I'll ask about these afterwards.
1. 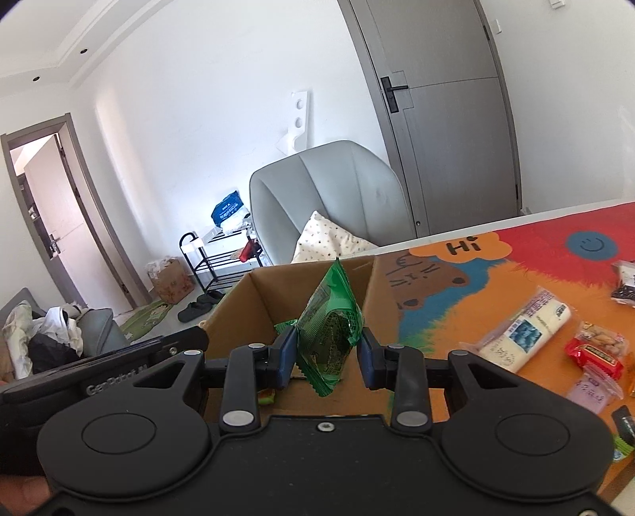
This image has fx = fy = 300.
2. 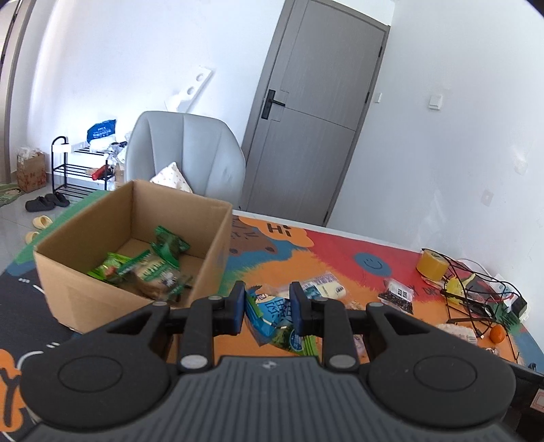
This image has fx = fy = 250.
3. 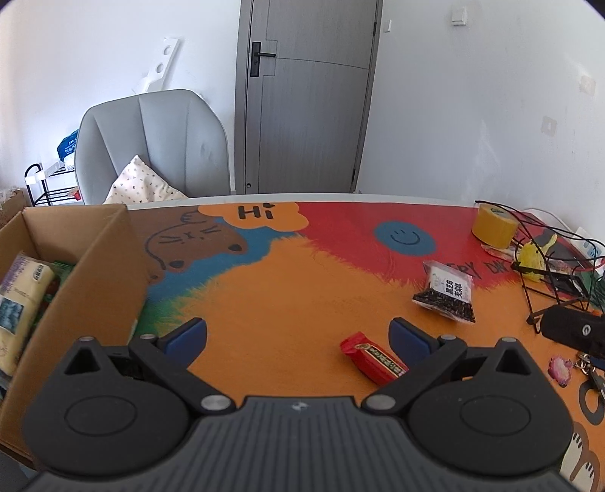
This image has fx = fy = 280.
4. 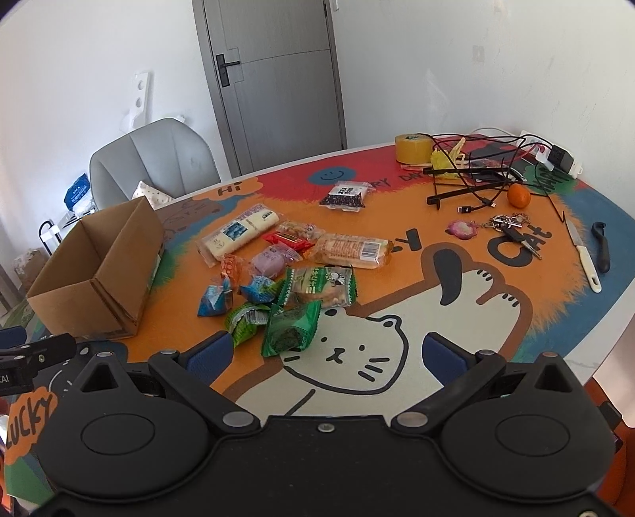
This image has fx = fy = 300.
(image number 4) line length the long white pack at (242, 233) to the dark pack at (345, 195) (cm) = 16.2
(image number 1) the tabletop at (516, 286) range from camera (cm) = 31.5
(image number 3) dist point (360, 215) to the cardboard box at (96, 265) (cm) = 36.5
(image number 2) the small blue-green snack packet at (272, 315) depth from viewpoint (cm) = 13.4
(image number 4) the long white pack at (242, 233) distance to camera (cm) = 41.1
